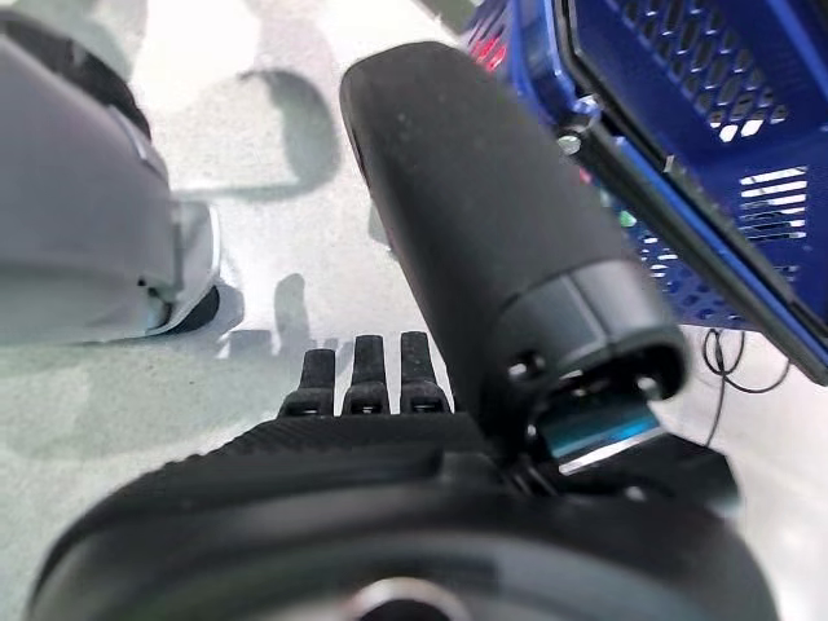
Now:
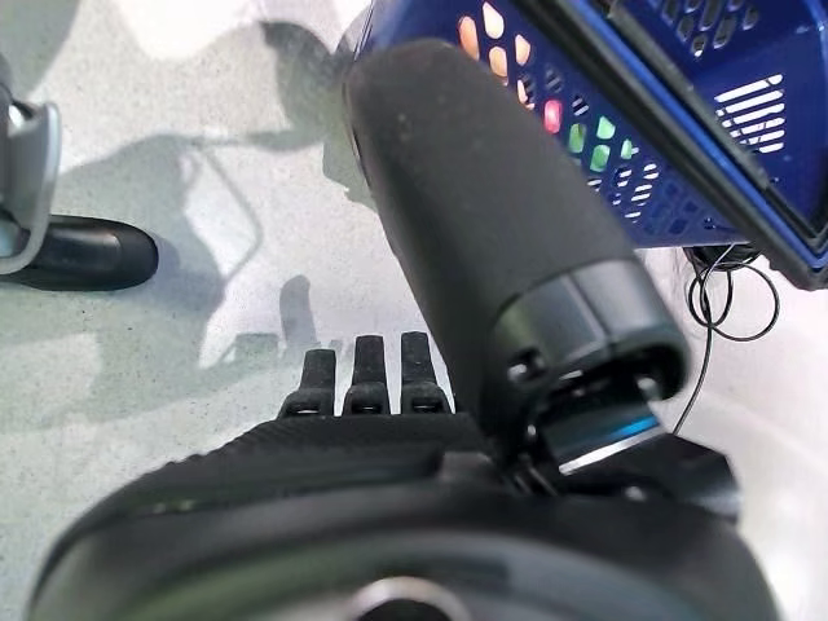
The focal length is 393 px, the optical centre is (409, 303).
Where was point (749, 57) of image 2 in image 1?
[775, 148]
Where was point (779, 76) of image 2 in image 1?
[804, 168]
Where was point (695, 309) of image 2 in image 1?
[708, 358]
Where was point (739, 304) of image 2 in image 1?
[750, 359]
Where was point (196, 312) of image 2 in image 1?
[249, 356]
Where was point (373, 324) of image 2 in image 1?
hidden
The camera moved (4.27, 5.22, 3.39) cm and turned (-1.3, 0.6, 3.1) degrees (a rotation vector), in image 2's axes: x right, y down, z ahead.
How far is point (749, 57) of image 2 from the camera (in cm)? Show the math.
Same point in image 1: (775, 148)
Lens distortion: small
Without the rotation = (775, 148) rotated by (1.3, -0.6, -3.1) degrees = (762, 120)
Disparity in y = 120 − 57 = 63 px
Pixels from centre = 120 − 303 = -183 px
Depth = (focal length × move down − pixels from centre × move ahead) / disparity = (393 × 5.22 − (-183) × 3.39) / 63 = (2051.46 − (-620.37)) / 63 = 2671.83 / 63 = 42.4 cm
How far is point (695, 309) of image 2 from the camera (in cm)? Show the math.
Same point in image 1: (708, 358)
Lens distortion: small
Without the rotation = (708, 358) rotated by (1.3, -0.6, -3.1) degrees = (703, 333)
Disparity in y = 333 − 309 = 24 px
Pixels from centre = 333 − 303 = 30 px
Depth = (focal length × move down − pixels from centre × move ahead) / disparity = (393 × 5.22 − 30 × 3.39) / 24 = (2051.46 − 101.7) / 24 = 1949.76 / 24 = 81.2 cm
